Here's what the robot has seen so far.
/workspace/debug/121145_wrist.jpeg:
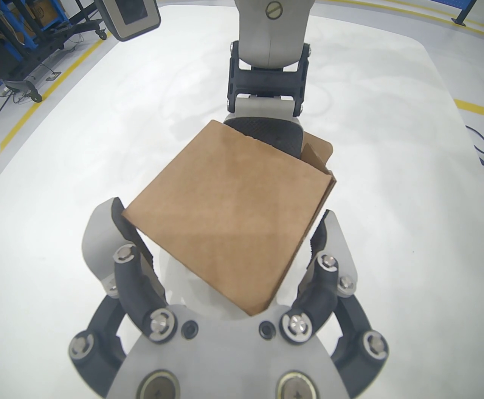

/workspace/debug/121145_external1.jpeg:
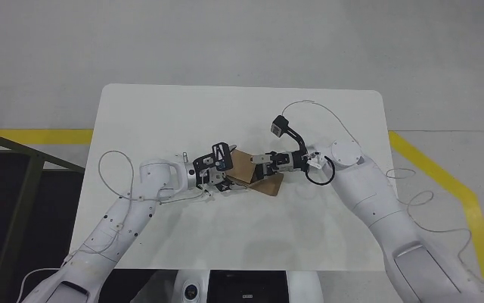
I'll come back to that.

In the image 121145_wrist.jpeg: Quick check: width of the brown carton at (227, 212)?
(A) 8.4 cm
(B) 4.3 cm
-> (A) 8.4 cm
